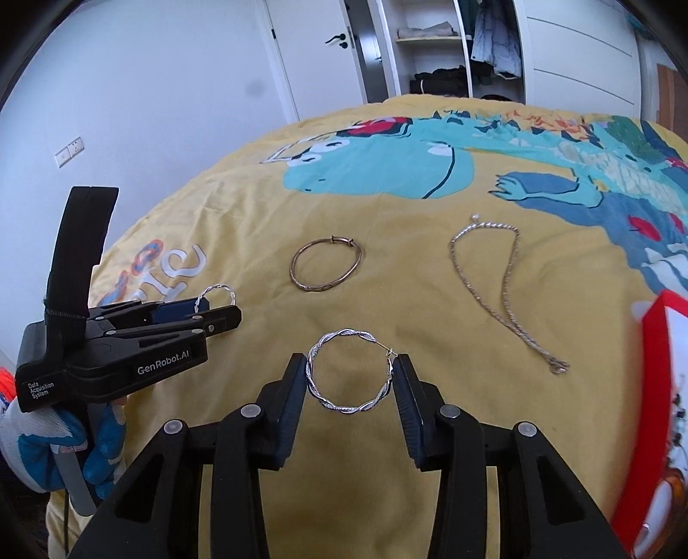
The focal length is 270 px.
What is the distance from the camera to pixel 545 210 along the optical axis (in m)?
0.226

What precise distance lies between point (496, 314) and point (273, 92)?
2.406 meters

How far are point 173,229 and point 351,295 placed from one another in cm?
38.9

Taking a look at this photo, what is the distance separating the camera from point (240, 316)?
0.196 m

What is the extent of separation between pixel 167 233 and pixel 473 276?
0.490 metres

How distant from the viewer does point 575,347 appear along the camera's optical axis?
0.130 meters

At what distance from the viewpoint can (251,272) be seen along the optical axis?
10.29 inches

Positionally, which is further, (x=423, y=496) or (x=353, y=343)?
(x=353, y=343)

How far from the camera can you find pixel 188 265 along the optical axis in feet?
0.972

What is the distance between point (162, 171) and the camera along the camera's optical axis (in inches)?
44.82

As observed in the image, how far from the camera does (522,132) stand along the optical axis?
42.5 centimetres

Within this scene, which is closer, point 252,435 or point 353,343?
point 252,435

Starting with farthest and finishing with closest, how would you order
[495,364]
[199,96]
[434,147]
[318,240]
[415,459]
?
[199,96] → [434,147] → [318,240] → [495,364] → [415,459]

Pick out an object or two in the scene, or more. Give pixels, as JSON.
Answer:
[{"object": "bronze bangle", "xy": [325, 265]}, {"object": "matching silver hoop earring", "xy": [351, 333]}, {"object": "silver chain necklace", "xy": [503, 293]}, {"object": "red jewelry box", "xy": [658, 326]}]

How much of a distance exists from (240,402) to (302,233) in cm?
18.8

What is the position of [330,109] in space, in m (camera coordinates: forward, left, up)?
(1.578, 0.140, 1.335)

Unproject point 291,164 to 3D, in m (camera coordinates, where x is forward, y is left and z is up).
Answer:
(0.466, 0.114, 0.254)

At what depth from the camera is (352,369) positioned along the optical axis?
168mm
